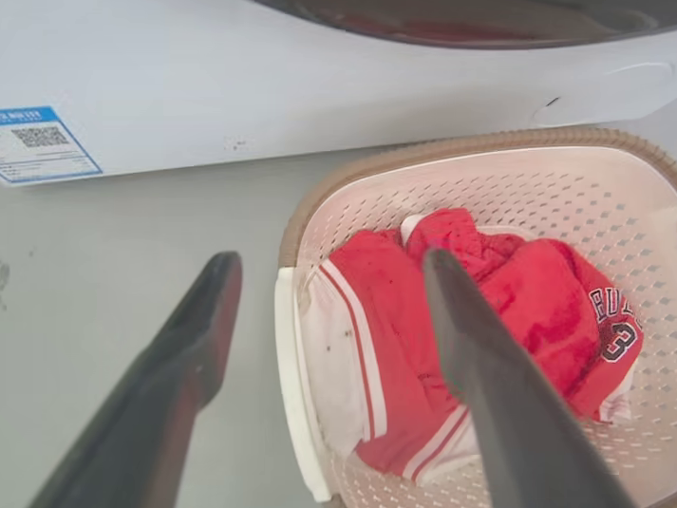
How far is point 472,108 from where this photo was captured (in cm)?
37.7

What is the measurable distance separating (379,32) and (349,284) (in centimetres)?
22.7

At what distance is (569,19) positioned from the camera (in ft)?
0.687

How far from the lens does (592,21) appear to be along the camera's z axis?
0.695 feet

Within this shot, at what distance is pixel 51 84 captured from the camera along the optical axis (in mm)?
252

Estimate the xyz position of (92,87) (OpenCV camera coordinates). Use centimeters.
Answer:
(-14.2, -9.6, 26.3)

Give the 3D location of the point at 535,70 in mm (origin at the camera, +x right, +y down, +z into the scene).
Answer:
(144, -134, 332)

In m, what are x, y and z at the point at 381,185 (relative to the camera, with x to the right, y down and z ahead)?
(0.029, -0.047, 0.319)

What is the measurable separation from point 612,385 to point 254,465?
0.947ft

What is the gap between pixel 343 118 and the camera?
1.158ft

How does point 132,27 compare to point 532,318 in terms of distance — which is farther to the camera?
point 532,318

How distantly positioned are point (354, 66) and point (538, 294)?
23.0 cm

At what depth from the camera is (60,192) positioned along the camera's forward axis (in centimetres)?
40.2

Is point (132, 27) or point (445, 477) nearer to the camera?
point (132, 27)

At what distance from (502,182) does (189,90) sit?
0.240 meters

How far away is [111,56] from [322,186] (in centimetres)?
13.3

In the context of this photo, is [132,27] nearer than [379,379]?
Yes

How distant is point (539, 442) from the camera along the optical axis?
6.1 centimetres

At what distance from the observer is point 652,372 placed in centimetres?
35.6

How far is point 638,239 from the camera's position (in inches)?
14.20

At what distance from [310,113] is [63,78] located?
157 millimetres
